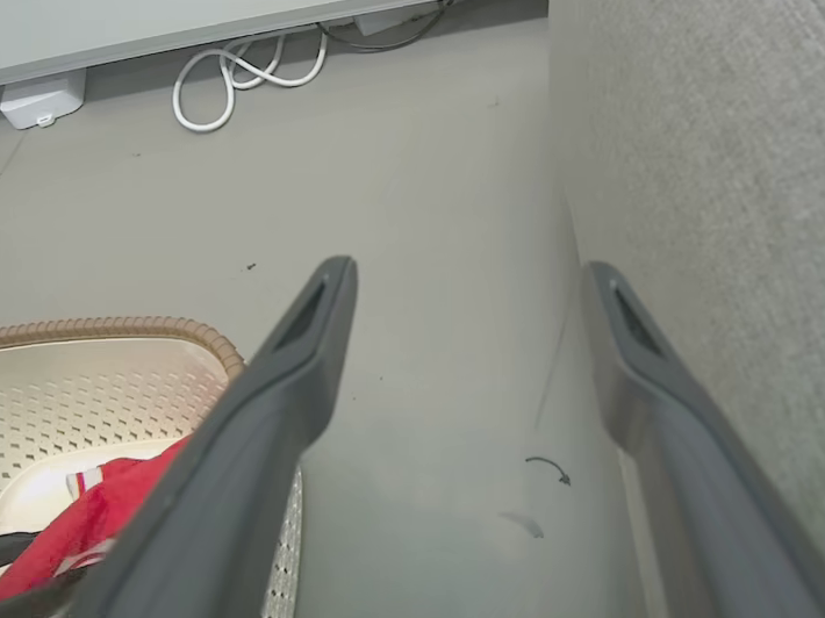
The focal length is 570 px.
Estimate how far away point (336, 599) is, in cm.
36.5
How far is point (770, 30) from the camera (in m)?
0.142
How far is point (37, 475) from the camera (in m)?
0.420
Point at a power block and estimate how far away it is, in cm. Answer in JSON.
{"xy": [42, 100], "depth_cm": 69.8}
